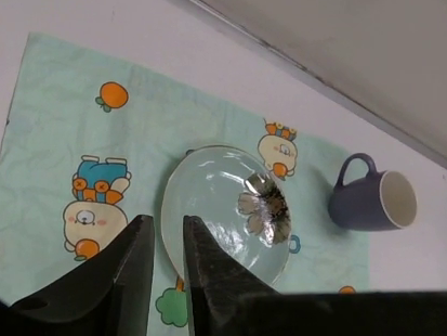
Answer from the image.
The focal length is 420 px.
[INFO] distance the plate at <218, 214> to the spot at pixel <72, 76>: 24.5 cm
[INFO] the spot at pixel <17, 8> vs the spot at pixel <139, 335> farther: the spot at pixel <17, 8>
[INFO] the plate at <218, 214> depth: 54.7 cm
